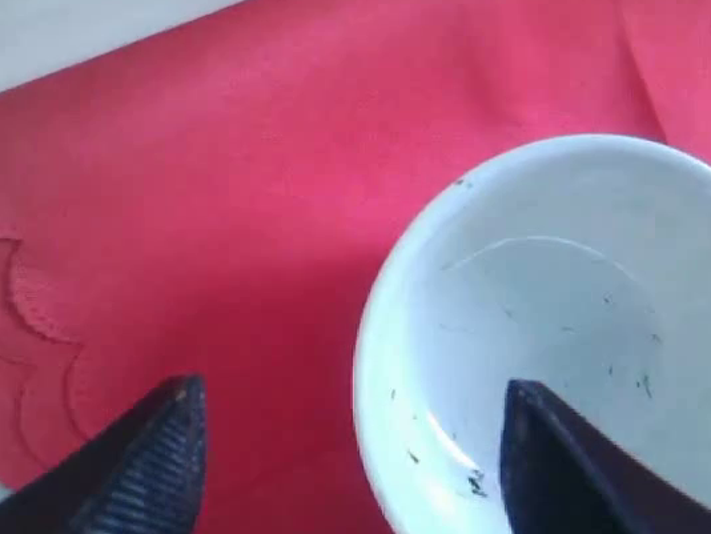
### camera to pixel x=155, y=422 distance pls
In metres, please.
0.096m

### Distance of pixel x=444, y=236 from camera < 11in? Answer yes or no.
yes

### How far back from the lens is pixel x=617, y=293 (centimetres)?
22.0cm

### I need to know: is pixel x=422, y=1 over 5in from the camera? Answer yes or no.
yes

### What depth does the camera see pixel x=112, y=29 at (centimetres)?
21.3cm

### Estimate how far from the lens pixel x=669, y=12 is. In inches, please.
9.0in

